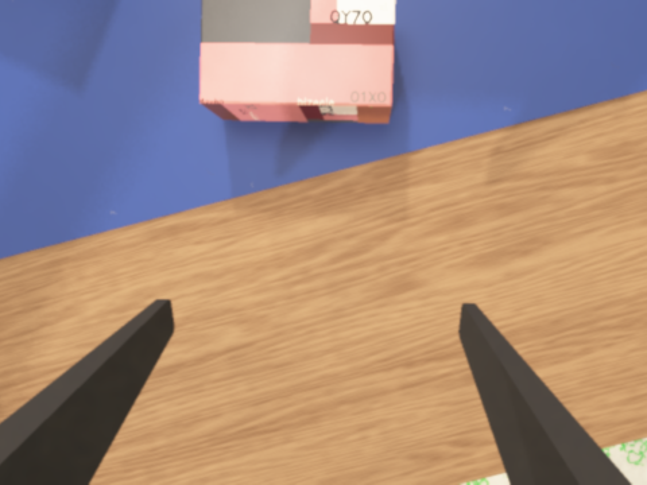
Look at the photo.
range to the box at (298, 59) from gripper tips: 113 mm
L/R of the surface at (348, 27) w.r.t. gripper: right
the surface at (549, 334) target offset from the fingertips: right 114 mm, down 46 mm and forward 60 mm
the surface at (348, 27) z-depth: 194 mm
